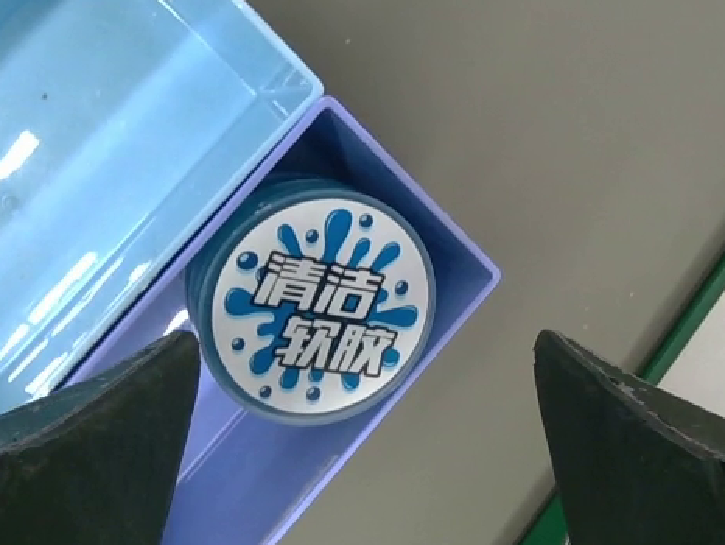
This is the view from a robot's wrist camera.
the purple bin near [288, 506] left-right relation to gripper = Left
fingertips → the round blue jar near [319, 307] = 0.02m
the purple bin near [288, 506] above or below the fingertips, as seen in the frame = Below
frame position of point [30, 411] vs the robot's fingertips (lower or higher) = Lower
